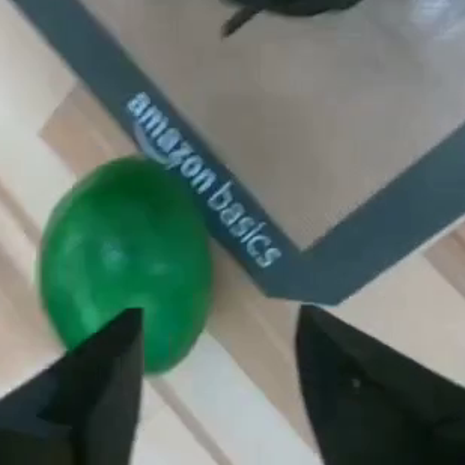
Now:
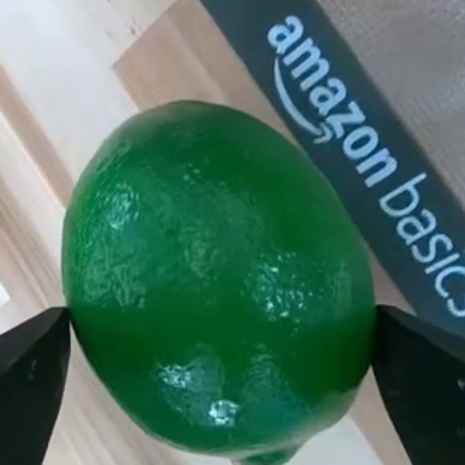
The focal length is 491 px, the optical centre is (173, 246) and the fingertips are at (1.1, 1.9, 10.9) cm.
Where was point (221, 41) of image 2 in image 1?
[103, 111]
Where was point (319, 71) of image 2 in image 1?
[162, 124]
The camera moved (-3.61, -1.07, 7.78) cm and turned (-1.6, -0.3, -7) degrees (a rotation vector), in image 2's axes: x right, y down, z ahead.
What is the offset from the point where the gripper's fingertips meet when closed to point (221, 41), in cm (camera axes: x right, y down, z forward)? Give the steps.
Match in image 1: (103, 111)
Lens distortion: small
Corrected for the turn = (103, 111) rotated by (1.6, 0.3, 7) degrees = (123, 89)
Shift in x = 123 - 221 = -98 px
Pixels from centre = 123 - 173 = -50 px
Depth = (focal length × move right - pixels from centre × move ahead) / shift = (491 × (-3.61) - (-50) × 7.78) / (-98) = (-1772.51 - (-389)) / (-98) = -1383.51 / (-98) = 14.1 cm
Right of the camera = (x - centre x) × depth / focal length = (221 - 173) × 14.1 / 491 = 1.4 cm
Down from the camera = (y - centre y) × depth / focal length = (41 - 246) × 14.1 / 491 = -5.9 cm
Offset = (right, down, depth) - fingertips = (1.4, -5.9, 14.1) - (1.1, 1.9, 10.9) = (0.3, -7.8, 3.2) cm
If I closed now, would that point be between the fingertips? no
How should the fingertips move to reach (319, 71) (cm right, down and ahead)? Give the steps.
Match in image 1: (162, 124)
Lens distortion: small
Corrected for the turn = (162, 124) rotated by (1.6, 0.3, 7) degrees = (180, 109)
Shift in x = 180 - 319 = -139 px
Pixels from centre = 180 - 173 = 7 px
Depth = (focal length × move right - pixels from centre × move ahead) / shift = (491 × (-3.61) - 7 × 7.78) / (-139) = (-1772.51 - 54.46) / (-139) = -1826.97 / (-139) = 13.1 cm
Right of the camera = (x - centre x) × depth / focal length = (319 - 173) × 13.1 / 491 = 3.9 cm
Down from the camera = (y - centre y) × depth / focal length = (71 - 246) × 13.1 / 491 = -4.7 cm
Offset = (right, down, depth) - fingertips = (3.9, -4.7, 13.1) - (1.1, 1.9, 10.9) = (2.8, -6.6, 2.2) cm
If I closed now, would that point be between the fingertips? no
